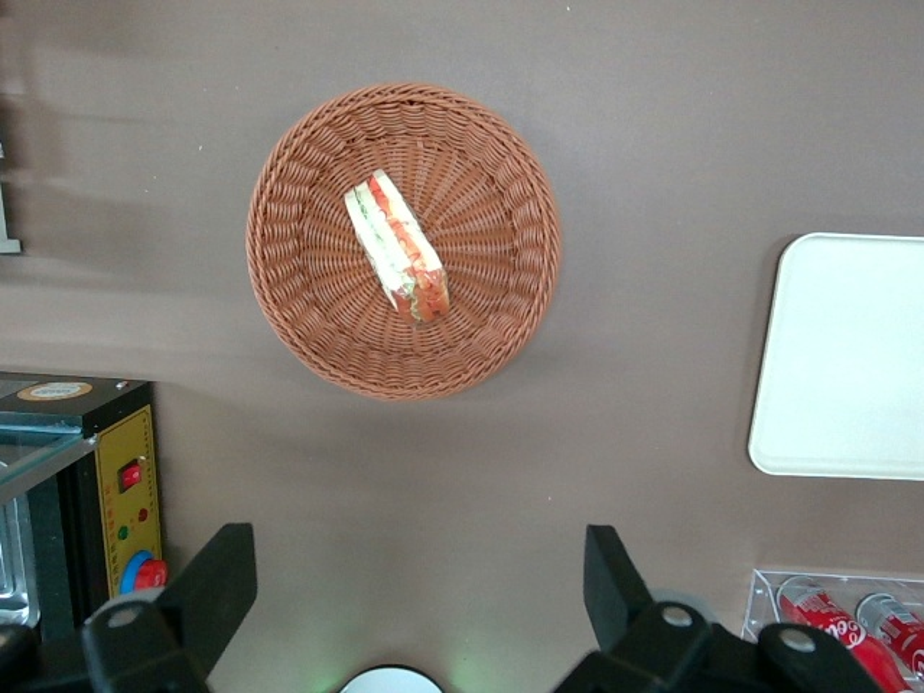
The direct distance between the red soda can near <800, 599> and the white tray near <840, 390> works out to 9.6 inches.
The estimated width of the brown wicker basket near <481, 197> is 11.5 inches.
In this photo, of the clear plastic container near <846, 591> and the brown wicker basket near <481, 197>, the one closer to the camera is the brown wicker basket.
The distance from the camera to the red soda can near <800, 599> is 24.9 inches.
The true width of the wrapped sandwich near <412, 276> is 2.0 inches.
